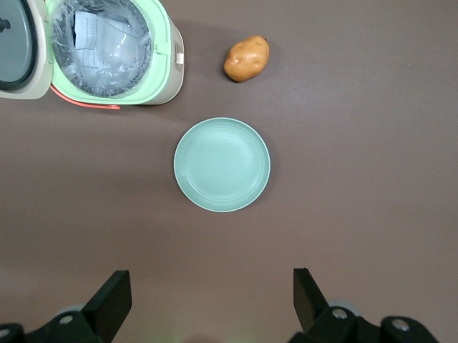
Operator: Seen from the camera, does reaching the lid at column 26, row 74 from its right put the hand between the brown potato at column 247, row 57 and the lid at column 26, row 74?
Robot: yes
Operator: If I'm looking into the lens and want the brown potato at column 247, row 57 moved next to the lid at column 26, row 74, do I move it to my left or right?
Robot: right
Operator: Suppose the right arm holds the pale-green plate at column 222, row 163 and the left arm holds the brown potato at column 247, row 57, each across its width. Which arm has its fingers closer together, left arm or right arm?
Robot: left arm
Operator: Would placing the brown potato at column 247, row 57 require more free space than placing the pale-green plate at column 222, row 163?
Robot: no
